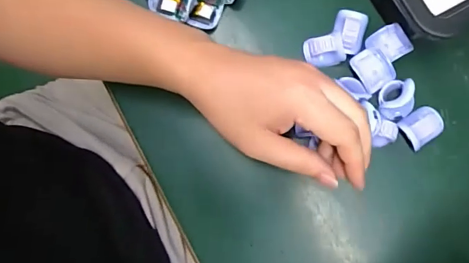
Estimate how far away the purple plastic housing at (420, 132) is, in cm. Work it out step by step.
Opposite edges: (405, 138), (439, 113)
Physical size: about 3.8 cm
Apparent size = sqrt((439 - 405)^2 + (138 - 113)^2) = 42 px
Focal length: about 410 px
Depth = focal length * physical size / apparent size = 410 * 3.8 / 42 = 37.1 cm
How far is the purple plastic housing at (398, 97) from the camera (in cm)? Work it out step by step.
Opposite edges: (395, 80), (396, 121)
Physical size: about 3.8 cm
Apparent size = sqrt((396 - 395)^2 + (121 - 80)^2) = 41 px
Depth = focal length * physical size / apparent size = 410 * 3.8 / 41 = 38.0 cm
